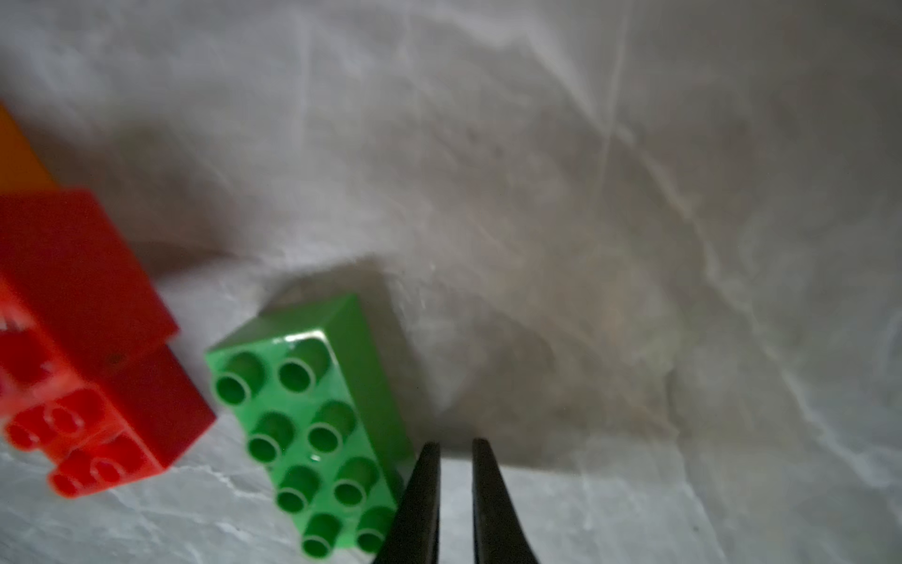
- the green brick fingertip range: 2.0 inches
